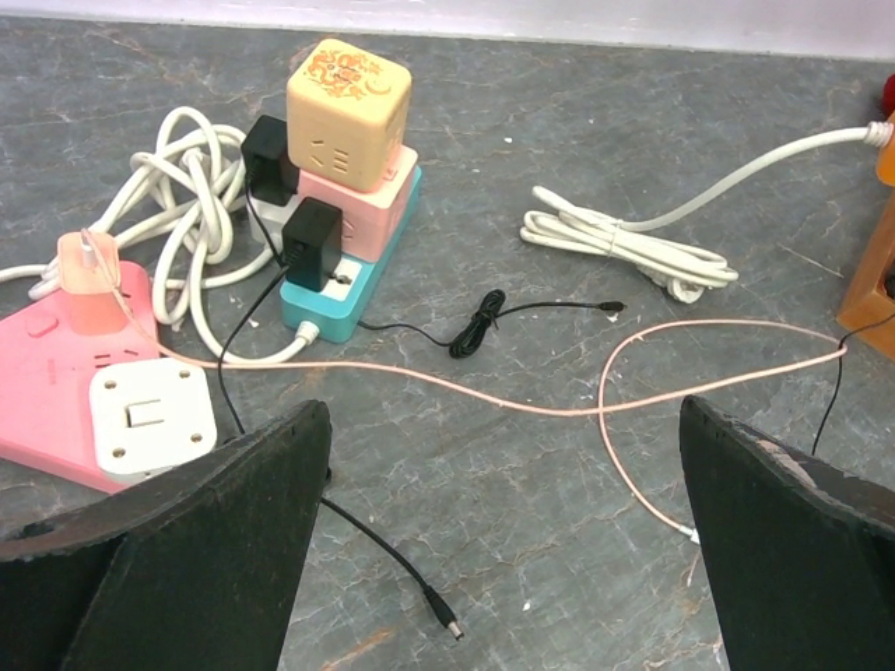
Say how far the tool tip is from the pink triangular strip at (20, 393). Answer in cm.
31 centimetres
